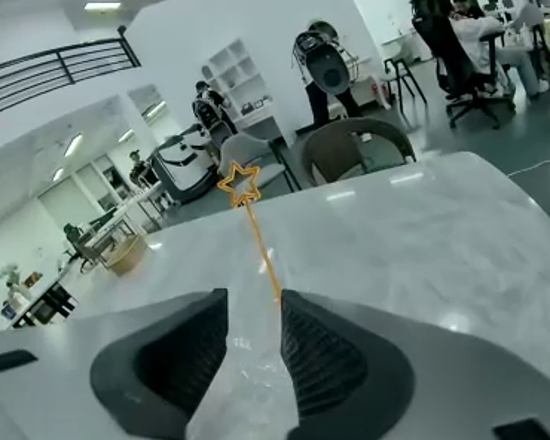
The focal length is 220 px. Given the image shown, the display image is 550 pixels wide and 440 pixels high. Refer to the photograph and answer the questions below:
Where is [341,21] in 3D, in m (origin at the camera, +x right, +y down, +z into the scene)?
(1.011, -2.699, 2.358)

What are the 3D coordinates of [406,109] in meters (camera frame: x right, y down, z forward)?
(1.740, -1.360, 2.490)

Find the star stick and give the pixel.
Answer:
[257,231]

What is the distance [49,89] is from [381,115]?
5137 mm

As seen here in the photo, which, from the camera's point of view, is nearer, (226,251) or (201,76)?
(226,251)

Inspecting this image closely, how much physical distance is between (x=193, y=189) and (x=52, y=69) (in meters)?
3.348

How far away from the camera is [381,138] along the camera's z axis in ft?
7.414

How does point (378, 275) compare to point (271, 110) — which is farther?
point (271, 110)

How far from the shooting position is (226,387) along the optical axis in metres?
0.258

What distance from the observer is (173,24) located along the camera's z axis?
274.4 cm

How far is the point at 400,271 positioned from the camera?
0.914ft

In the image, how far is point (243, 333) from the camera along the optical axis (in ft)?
1.047

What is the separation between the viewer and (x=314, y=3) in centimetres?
227.3

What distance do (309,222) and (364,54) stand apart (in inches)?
131.72

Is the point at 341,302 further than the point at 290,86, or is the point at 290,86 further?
the point at 290,86

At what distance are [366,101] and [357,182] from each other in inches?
124.36

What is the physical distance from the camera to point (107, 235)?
9.244ft

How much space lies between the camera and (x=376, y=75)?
253.2cm
